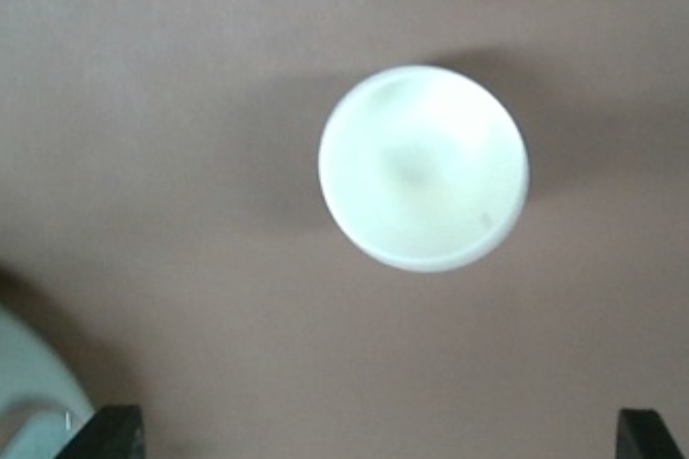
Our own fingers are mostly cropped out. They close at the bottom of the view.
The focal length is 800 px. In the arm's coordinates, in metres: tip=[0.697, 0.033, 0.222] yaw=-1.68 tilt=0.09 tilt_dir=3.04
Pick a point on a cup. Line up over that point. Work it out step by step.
Cup: pixel (425, 164)
Going straight down, the gripper lands at: (403, 250)
Offset right in the image ≈ 0.009 m
Offset up in the image ≈ 0.032 m
Image right, in the arm's axes = (cos(yaw), sin(yaw)) = (cos(-1.68), sin(-1.68)) = (-0.109, -0.994)
Image up, in the arm's axes = (-sin(yaw), cos(yaw)) = (0.994, -0.109)
Move = offset right * image right + offset up * image up = 0.009 * (-0.109, -0.994) + 0.032 * (0.994, -0.109) = (0.031, -0.012) m
Target = tip + move = (0.697, 0.033) + (0.031, -0.012) = (0.728, 0.021) m
Length of the move = sqrt(0.031^2 + (-0.012)^2) = 0.033 m
Lined up before moving (within 0.02 m)? 0.033 >= 0.02, so no
